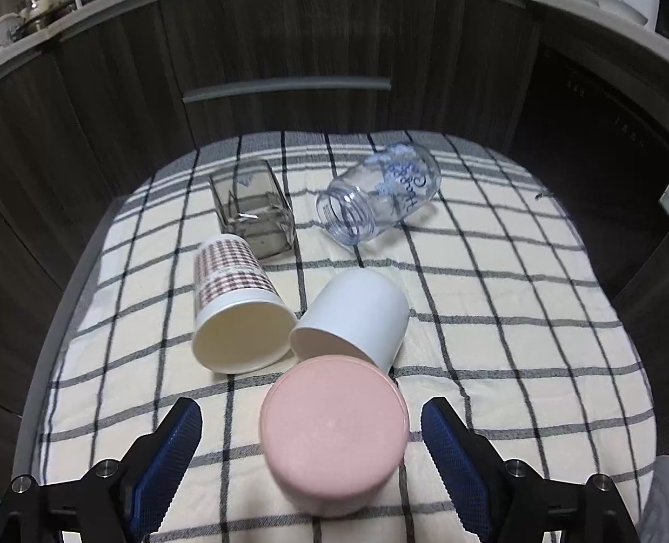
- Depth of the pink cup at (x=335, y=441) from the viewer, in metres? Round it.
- 0.11 metres
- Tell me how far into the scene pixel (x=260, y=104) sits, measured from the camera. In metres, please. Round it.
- 0.87 metres
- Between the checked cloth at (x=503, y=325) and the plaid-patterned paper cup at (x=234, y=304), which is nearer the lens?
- the plaid-patterned paper cup
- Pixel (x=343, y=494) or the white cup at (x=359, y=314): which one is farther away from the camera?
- the white cup at (x=359, y=314)
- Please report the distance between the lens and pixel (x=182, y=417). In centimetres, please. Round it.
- 9 centimetres
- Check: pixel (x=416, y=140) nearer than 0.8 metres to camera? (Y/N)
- Y
